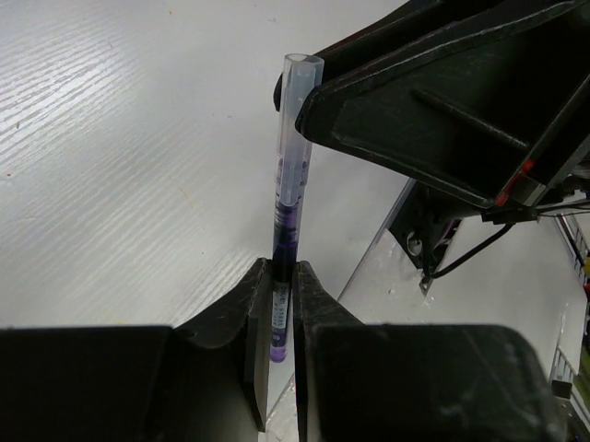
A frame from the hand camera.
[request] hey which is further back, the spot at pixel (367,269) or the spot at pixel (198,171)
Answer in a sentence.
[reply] Between the spot at pixel (367,269) and the spot at pixel (198,171), the one lying at greater depth is the spot at pixel (367,269).
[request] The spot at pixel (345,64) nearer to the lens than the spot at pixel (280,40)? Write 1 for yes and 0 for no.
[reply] 1
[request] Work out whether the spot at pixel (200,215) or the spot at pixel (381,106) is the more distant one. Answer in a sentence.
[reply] Of the spot at pixel (200,215) and the spot at pixel (381,106), the one farther from the camera is the spot at pixel (200,215).
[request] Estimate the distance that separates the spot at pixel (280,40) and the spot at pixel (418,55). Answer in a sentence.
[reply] The spot at pixel (280,40) and the spot at pixel (418,55) sit about 0.294 meters from each other.
